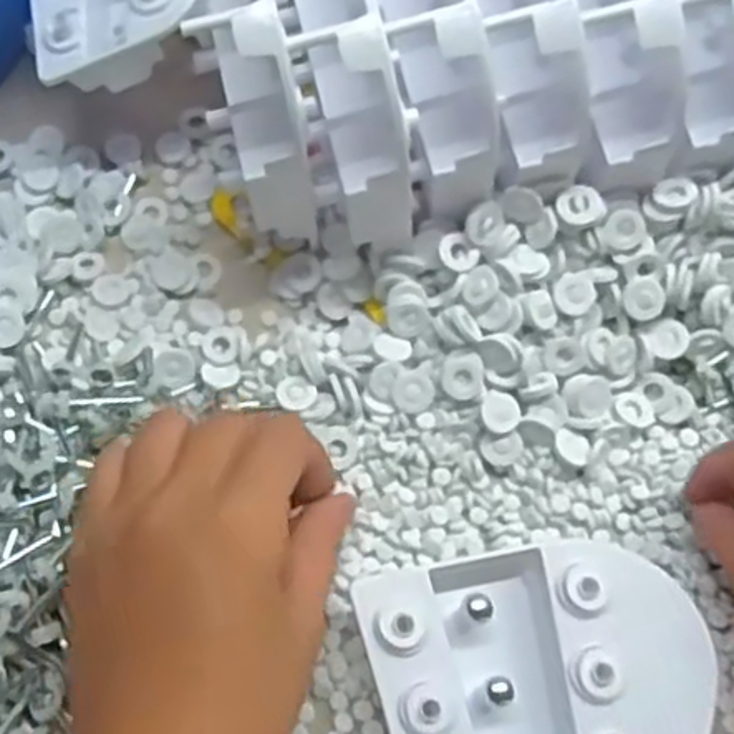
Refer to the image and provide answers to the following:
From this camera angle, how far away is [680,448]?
406 mm

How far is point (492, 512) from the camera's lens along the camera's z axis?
38.9 cm

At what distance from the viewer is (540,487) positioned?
0.392 metres

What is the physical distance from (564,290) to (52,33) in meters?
0.220

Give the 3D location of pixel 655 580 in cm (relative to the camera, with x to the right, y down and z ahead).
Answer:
(9.8, 7.4, 35.7)

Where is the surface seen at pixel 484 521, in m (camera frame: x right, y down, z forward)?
(0.044, 0.059, 0.388)

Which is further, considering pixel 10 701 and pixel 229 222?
pixel 229 222

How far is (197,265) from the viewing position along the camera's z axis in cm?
40.7

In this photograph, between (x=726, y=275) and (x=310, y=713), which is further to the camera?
(x=726, y=275)

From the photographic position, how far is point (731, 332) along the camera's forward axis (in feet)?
1.308

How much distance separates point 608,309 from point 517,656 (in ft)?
0.450

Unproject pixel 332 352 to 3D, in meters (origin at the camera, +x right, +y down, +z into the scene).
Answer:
(-0.016, -0.006, 0.401)

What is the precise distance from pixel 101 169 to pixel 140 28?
2.96 inches

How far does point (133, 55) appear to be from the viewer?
36.8cm

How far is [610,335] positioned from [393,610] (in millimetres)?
142

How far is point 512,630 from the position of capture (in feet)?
1.210

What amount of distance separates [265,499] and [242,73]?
6.20 inches

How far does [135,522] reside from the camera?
29.1 cm

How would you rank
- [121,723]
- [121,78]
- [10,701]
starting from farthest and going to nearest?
[121,78] → [10,701] → [121,723]

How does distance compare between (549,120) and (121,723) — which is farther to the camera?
(549,120)

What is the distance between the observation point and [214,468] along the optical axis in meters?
0.298

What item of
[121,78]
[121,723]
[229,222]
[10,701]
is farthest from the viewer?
[229,222]

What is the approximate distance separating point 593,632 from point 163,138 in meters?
0.263
